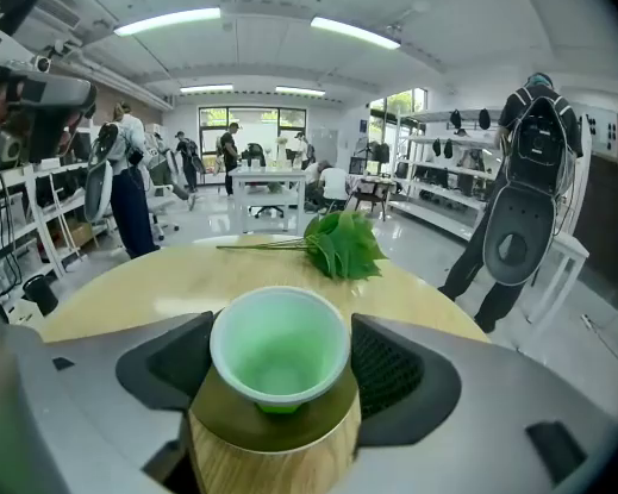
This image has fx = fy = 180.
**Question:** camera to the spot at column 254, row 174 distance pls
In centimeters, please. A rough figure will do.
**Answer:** 113 centimeters

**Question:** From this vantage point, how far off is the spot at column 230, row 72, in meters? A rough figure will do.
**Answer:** 2.28 meters

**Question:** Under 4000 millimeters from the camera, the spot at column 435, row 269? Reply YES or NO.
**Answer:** YES

